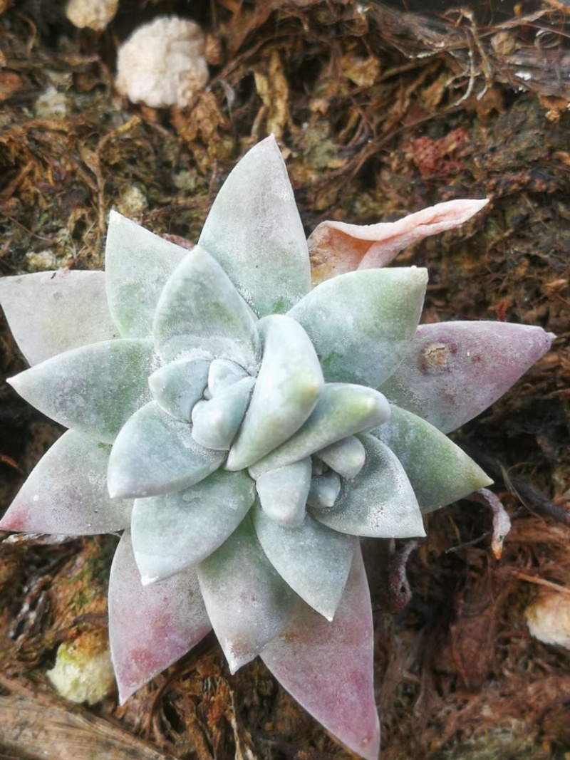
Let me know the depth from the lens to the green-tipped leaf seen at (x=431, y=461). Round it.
The distance between the lens and the green-tipped leaf seen at (x=431, y=461) is 14 cm.
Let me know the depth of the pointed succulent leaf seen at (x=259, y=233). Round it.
The distance between the lens and the pointed succulent leaf seen at (x=259, y=233) is 14 cm.
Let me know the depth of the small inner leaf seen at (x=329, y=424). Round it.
The distance between the lens and the small inner leaf seen at (x=329, y=424) is 12 cm.
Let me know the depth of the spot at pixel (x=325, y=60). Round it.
The distance between the lens and the spot at pixel (x=325, y=60) is 19 cm.
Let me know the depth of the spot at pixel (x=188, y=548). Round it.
The distance between the lens and the spot at pixel (x=188, y=548) is 13 cm.
